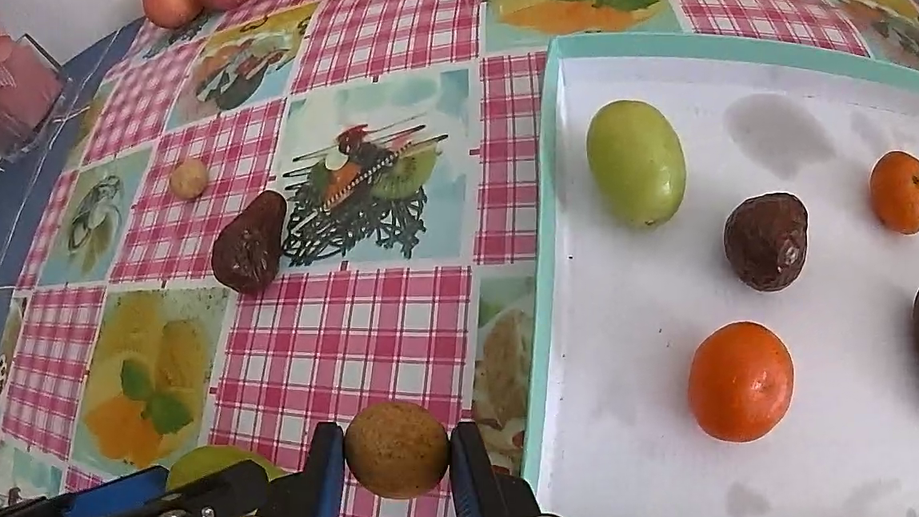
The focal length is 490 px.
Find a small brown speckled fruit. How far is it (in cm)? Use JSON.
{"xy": [395, 445], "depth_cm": 11.3}
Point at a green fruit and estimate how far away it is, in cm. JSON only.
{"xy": [631, 145], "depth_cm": 15.6}
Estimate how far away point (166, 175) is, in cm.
31.8
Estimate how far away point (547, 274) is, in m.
0.165
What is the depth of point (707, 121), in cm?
18.1
